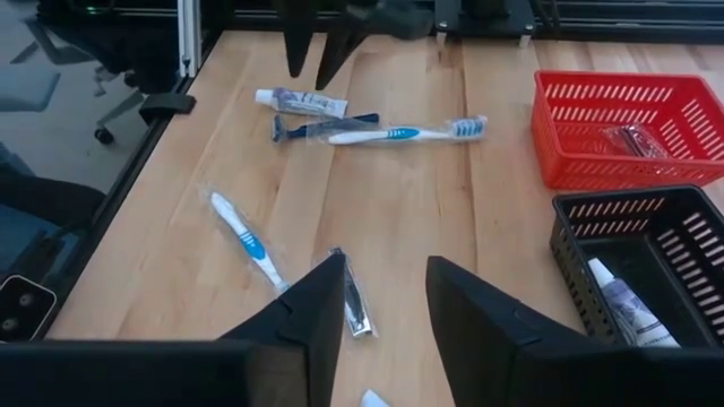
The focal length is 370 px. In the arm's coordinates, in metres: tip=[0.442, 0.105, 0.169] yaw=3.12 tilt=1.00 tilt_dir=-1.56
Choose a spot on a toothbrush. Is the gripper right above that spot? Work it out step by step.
Toothbrush: pixel (466, 129)
Where the gripper would land: (387, 386)
Gap right in the picture ~ 0.089 m
Gap up in the picture ~ 0.231 m
Picture right, in the arm's axes = (cos(yaw), sin(yaw)) = (cos(3.12), sin(3.12)) = (-1.000, 0.022)
Picture up, in the arm's axes = (-sin(yaw), cos(yaw)) = (-0.022, -1.000)
Move = gap right * picture right + gap up * picture up = 0.089 * (-1.000, 0.022) + 0.231 * (-0.022, -1.000) = (-0.094, -0.229) m
New position = tip + move = (0.442, 0.105) + (-0.094, -0.229) = (0.348, -0.124) m
Length of the move = sqrt((-0.094)**2 + (-0.229)**2) = 0.248 m
Lined up (within 0.02 m)? 0.248 >= 0.02, so no
